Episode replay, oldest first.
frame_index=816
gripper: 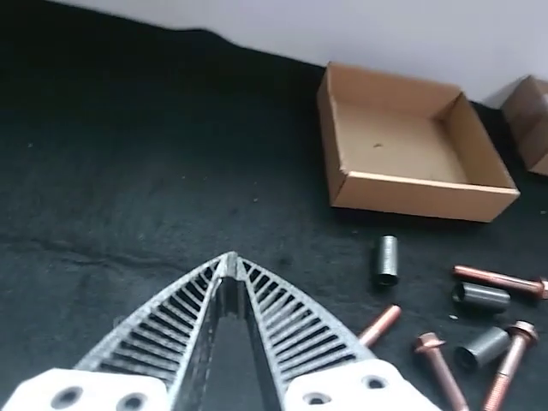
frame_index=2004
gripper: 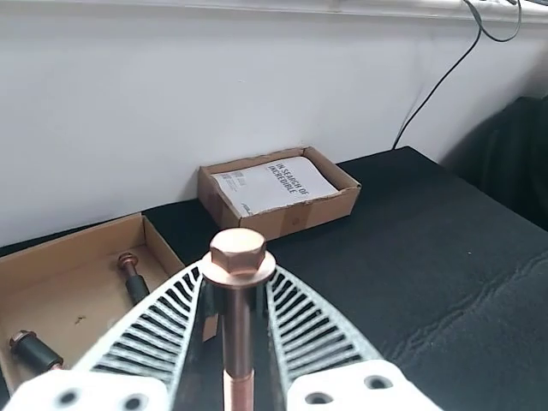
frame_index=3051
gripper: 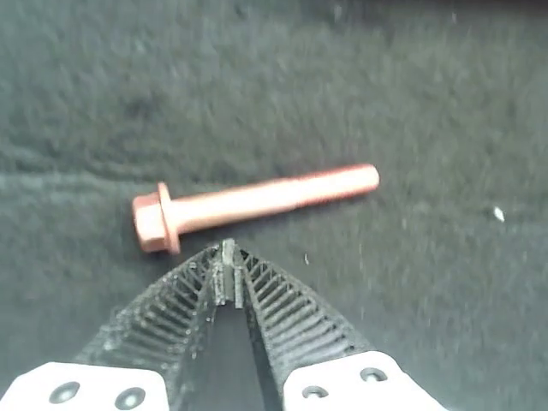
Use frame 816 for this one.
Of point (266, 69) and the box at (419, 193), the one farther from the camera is point (266, 69).
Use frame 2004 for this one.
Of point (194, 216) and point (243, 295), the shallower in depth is point (243, 295).
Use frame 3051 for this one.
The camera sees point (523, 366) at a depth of 5.8 in.
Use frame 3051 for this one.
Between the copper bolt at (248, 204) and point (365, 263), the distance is 1.8 in.
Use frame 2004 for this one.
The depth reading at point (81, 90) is 14.5 in.
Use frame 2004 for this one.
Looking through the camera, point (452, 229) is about 21.3 in away.
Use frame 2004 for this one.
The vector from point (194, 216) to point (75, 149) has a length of 5.9 in.
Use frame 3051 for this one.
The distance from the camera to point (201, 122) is 4.6 in.
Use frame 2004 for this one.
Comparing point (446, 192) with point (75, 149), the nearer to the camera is point (75, 149).
